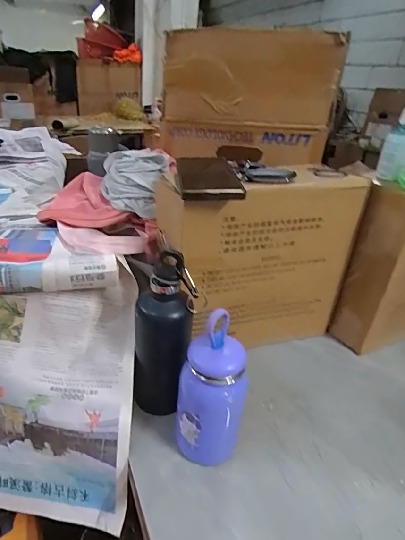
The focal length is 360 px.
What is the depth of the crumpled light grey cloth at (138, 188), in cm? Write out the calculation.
Opposite edges: (159, 150), (140, 217)
True span: about 11.6 cm
Apparent span = sqrt((159 - 140)^2 + (217 - 150)^2) = 70 px
Distance = focal length * true span / apparent span = 360 * 11.6 / 70 = 59.7 cm
